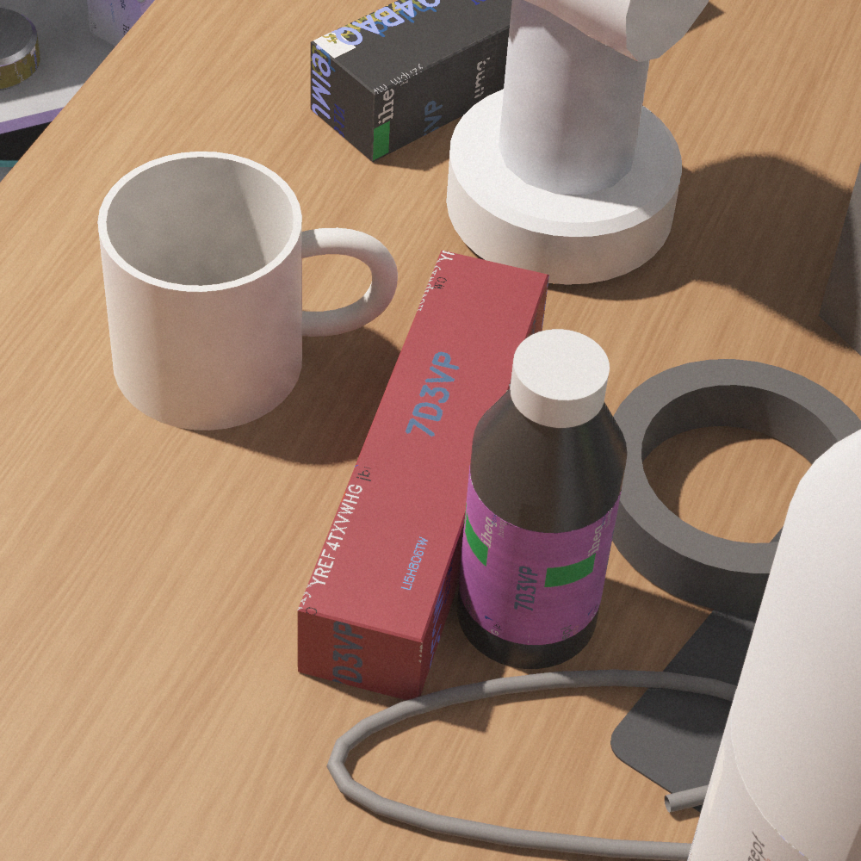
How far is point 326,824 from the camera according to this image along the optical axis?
2.207 ft

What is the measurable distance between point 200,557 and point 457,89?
0.27 metres

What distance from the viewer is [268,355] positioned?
76.5cm

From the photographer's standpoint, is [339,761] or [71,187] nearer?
[339,761]

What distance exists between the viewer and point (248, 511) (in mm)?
757

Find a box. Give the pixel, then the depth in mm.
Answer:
[416,483], 720 mm

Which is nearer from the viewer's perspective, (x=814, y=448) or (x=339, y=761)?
(x=339, y=761)

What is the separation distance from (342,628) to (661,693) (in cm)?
11.7

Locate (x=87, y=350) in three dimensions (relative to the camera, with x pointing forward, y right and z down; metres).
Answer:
(0.806, -0.136, -0.032)

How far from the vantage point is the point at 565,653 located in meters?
0.71

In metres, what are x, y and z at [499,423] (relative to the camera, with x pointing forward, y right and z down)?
(0.649, 0.022, -0.002)

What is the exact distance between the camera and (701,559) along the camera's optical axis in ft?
2.36

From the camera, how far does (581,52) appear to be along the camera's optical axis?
2.532 ft

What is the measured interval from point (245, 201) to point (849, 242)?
0.776 feet

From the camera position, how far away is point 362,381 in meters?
0.80

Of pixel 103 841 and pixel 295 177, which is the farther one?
pixel 295 177

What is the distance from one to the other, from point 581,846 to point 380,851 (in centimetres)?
6.6

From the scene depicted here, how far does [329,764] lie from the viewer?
681 millimetres
